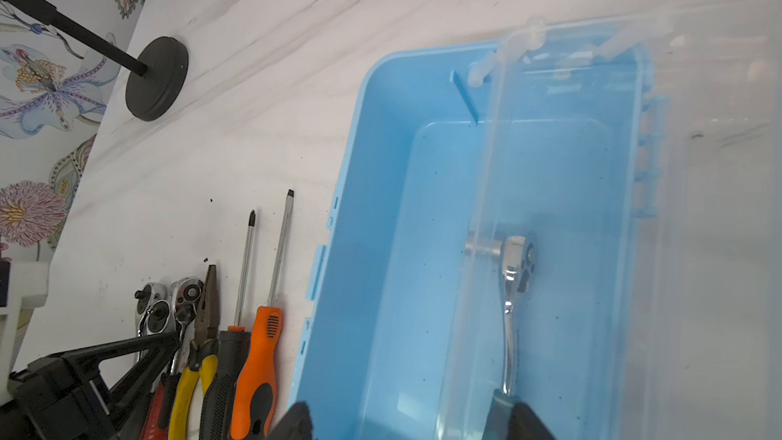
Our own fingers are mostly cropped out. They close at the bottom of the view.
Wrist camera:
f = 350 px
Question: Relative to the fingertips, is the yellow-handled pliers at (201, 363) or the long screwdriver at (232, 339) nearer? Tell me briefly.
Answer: Should be the long screwdriver.

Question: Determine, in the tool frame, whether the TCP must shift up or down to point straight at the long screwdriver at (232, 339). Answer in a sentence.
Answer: To aim directly at the long screwdriver at (232, 339), the end effector must shift, in its own frame, down.

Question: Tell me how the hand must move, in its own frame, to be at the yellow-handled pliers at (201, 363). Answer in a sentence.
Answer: Go 0.180 m to the left, 0.158 m down and 0.169 m forward.

